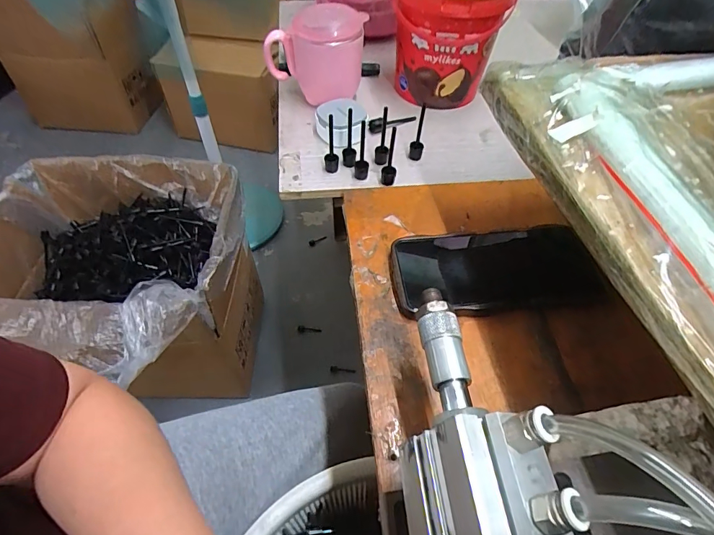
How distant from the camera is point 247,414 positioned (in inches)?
17.52

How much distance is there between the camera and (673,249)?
0.594 ft

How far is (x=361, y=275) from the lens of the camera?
13.78 inches

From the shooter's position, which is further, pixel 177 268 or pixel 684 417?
pixel 177 268

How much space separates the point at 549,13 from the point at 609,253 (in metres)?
0.741

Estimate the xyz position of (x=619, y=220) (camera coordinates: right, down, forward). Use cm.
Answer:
(13.0, -2.3, 20.3)

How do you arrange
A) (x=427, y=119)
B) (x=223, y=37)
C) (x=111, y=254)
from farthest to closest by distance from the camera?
(x=223, y=37) → (x=111, y=254) → (x=427, y=119)

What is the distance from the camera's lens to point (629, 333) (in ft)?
1.017

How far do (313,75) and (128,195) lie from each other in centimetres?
59.3

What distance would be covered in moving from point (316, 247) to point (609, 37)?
39.72 inches

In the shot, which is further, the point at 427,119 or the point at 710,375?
the point at 427,119

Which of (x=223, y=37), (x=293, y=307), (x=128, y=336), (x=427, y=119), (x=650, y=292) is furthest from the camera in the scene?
(x=223, y=37)

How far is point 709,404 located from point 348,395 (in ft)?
1.242

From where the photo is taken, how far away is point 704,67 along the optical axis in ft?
0.891

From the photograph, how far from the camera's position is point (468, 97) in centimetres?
51.3

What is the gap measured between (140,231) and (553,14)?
0.893 m

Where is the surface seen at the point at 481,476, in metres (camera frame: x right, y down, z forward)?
(0.051, 0.085, 0.168)

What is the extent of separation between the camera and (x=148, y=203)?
92.4 centimetres

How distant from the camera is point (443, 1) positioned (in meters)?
0.407

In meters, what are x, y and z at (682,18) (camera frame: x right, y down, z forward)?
(0.255, -0.195, 0.322)

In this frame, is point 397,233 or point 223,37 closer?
point 397,233

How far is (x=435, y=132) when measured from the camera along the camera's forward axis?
48.7 cm

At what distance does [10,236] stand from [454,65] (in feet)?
2.809
